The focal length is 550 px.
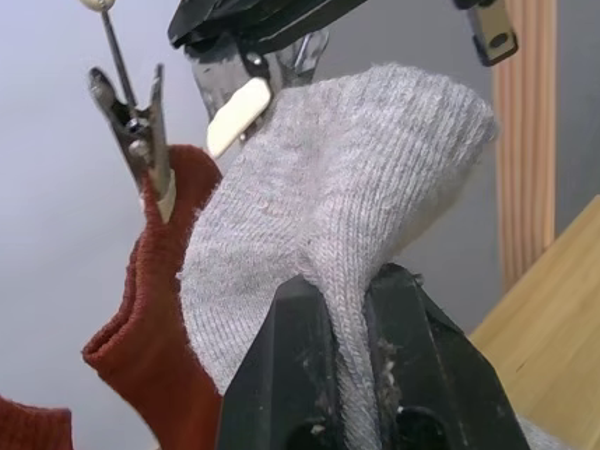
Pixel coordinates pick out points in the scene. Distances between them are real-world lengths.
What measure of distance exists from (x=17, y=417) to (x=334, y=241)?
152mm

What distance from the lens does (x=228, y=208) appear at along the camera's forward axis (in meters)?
0.13

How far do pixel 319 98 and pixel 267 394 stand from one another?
0.255 feet

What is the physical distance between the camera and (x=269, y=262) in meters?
0.12

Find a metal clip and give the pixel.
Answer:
[143,133]

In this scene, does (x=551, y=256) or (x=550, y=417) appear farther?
(x=551, y=256)

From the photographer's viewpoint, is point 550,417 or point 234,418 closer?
point 234,418

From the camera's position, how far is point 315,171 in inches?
4.54

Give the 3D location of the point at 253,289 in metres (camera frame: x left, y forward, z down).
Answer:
(0.010, 0.116, 0.014)

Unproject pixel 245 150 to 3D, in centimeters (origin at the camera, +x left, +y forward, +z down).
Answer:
(1.4, 14.3, -1.9)

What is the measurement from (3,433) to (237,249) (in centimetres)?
12.5

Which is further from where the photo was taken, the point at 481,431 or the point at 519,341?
the point at 519,341

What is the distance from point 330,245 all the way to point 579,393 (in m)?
0.28

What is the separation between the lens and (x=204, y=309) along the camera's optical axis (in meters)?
0.12

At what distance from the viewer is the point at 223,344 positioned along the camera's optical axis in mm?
114

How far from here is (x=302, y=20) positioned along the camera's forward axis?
0.15m

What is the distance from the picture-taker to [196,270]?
12.8 centimetres

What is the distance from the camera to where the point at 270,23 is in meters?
0.15
